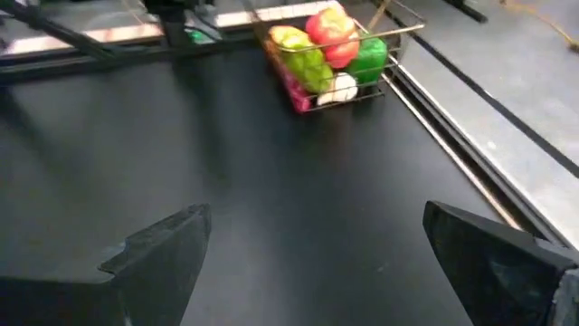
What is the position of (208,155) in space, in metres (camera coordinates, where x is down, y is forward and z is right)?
(-0.012, 0.416, -0.122)

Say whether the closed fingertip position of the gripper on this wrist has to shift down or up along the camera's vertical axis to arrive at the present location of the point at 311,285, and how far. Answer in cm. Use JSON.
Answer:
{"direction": "down", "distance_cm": 10.4}

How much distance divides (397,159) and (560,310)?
0.36 metres

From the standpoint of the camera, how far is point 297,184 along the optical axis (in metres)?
0.38

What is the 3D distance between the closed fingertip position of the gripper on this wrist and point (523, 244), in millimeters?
59

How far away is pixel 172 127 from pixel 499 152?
5.549 ft

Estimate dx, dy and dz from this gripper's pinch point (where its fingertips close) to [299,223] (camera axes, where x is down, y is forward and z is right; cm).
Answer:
(5.1, 23.2, -0.5)

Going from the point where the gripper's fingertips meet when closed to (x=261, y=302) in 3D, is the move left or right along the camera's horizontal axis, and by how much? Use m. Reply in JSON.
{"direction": "left", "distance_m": 0.044}

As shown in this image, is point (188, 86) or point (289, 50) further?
point (188, 86)

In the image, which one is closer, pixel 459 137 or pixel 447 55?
pixel 459 137

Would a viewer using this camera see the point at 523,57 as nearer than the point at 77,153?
No

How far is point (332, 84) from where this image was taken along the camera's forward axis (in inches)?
17.79

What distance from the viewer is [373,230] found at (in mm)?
334

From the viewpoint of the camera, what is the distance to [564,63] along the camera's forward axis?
2146mm

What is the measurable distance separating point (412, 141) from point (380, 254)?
19.1cm

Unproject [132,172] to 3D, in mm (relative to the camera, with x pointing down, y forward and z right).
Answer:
(12, 395, -220)

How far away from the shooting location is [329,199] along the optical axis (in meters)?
0.36

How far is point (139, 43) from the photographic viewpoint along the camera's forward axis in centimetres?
61.3

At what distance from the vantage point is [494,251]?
2.92 inches

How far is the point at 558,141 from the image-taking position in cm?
161.0

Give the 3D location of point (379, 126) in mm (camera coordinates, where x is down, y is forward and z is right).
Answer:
(-57, 451, 130)

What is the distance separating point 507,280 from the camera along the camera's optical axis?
70mm

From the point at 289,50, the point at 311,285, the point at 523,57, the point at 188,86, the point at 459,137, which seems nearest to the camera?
the point at 311,285

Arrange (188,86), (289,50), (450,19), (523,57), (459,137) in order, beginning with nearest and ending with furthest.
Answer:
(289,50) < (459,137) < (188,86) < (523,57) < (450,19)

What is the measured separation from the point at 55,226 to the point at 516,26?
3.39m

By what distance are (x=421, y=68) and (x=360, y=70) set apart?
1922 mm

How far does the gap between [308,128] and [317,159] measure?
66mm
